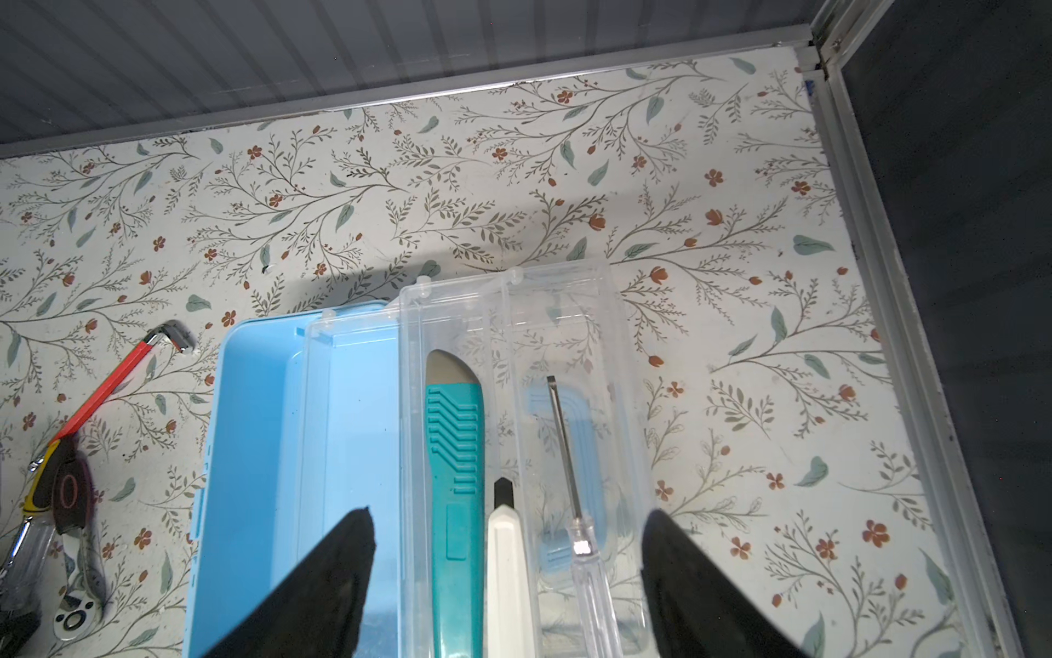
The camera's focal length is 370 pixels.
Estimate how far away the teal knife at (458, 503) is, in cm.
20.3
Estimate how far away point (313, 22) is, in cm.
39.5
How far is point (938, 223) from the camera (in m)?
0.311
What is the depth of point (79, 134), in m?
0.521
